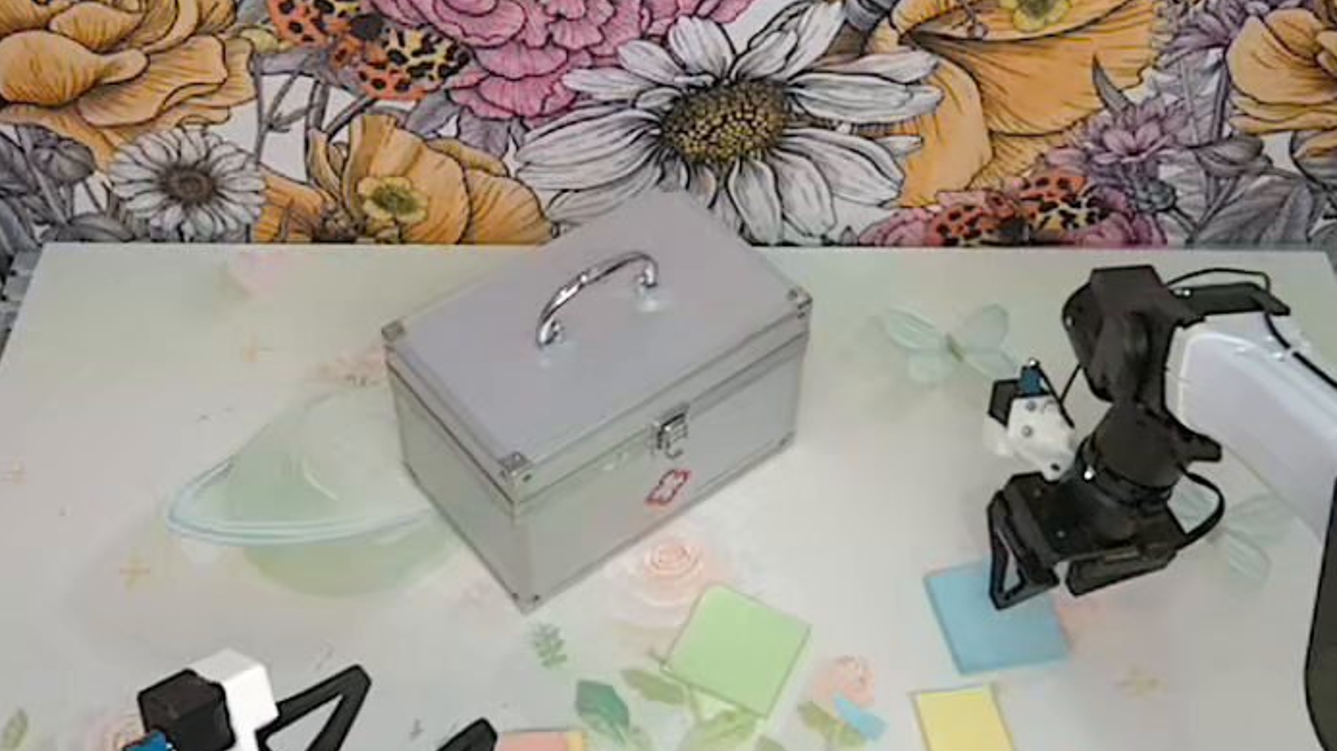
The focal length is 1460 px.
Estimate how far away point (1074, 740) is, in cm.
96.0
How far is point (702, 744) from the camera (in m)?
0.960
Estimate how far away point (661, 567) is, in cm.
104.9
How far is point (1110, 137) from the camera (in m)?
1.192
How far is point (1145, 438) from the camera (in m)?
0.843
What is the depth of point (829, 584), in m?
1.052
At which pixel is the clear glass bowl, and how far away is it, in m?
(334, 501), 1.080 m
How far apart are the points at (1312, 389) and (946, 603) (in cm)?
38.3
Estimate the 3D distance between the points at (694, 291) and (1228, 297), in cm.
34.9
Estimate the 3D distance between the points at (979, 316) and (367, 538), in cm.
53.4
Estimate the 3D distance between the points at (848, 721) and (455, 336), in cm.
36.5
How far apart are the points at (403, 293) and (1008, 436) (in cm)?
51.9
